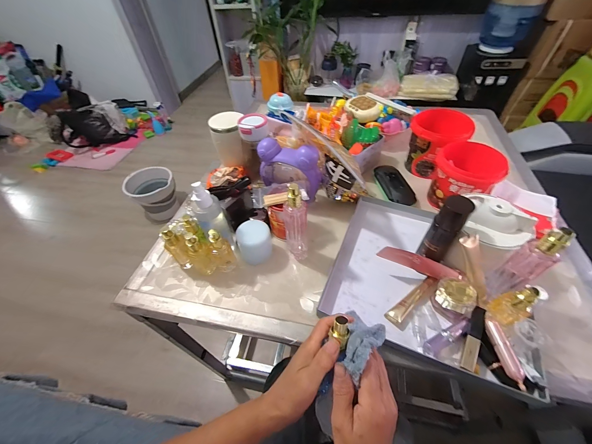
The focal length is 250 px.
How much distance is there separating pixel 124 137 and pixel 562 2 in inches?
111.73

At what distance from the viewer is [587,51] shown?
49.09 inches

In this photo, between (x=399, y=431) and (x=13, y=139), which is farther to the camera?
(x=13, y=139)

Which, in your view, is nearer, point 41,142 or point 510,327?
point 510,327

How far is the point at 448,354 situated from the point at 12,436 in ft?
2.640

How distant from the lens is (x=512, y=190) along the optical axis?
50.6cm

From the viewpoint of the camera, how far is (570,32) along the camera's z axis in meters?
1.245

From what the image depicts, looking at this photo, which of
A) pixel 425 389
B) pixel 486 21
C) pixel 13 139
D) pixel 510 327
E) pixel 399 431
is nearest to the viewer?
pixel 510 327

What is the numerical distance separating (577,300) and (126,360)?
1.294m

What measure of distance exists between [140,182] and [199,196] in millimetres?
1207

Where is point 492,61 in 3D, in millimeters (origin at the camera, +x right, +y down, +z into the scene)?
(1099, -899, 1405)

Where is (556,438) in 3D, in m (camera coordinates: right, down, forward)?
(0.726, 0.603, 0.699)

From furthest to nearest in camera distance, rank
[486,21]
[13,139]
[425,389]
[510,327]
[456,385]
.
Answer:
[13,139] → [486,21] → [425,389] → [456,385] → [510,327]

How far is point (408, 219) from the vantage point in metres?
0.550

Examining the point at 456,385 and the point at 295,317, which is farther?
the point at 456,385

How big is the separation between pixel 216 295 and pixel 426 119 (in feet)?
2.006

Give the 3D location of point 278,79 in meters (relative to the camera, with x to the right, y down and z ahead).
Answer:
(-0.118, -0.956, 1.688)

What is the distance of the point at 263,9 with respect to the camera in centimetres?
143.9

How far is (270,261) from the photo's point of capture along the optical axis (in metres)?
0.501

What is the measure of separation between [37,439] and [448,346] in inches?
30.34

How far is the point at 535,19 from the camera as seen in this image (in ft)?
4.195

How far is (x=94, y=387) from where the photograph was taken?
865mm

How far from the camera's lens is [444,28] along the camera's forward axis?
1493 millimetres
